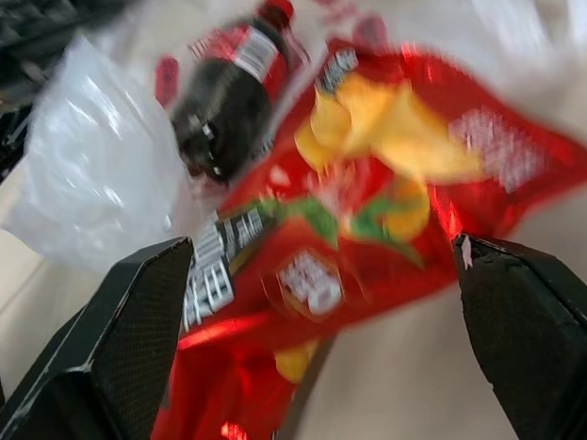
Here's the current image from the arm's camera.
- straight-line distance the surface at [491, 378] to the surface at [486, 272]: 1 in
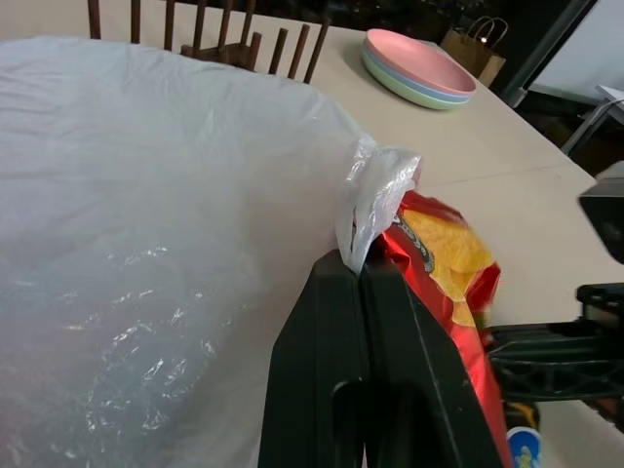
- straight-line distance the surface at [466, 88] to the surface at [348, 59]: 7 in
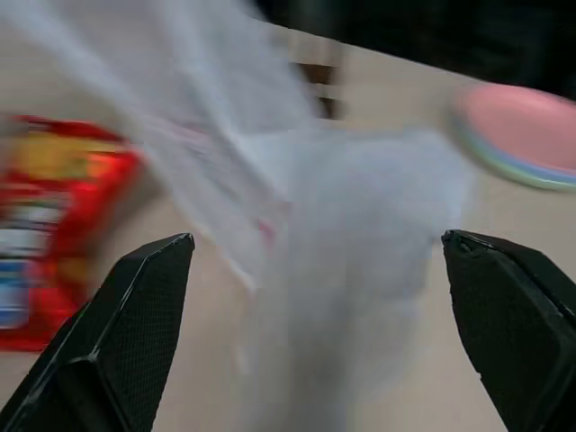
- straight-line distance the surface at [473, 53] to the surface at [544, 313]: 40 in
